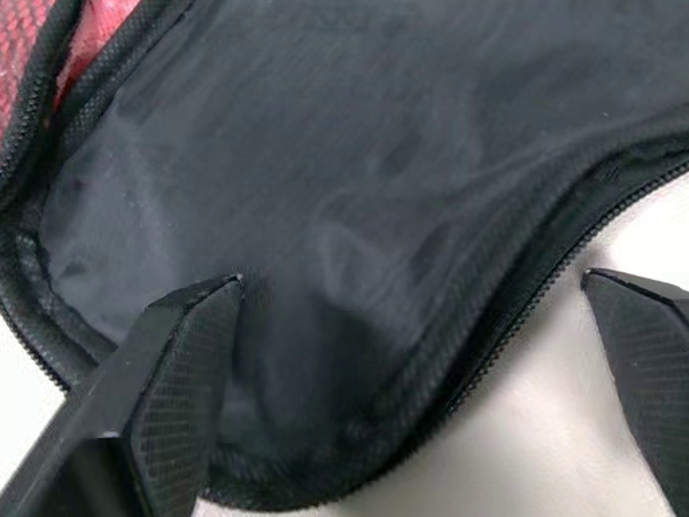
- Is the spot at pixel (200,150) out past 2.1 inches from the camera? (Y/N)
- Y
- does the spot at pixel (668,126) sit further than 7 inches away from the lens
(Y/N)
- N
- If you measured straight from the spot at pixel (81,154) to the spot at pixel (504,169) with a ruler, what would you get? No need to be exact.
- roughly 4 inches
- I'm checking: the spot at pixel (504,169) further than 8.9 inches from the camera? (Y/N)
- N
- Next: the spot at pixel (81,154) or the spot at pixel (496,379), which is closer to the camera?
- the spot at pixel (496,379)
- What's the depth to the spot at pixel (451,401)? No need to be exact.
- roughly 4 inches
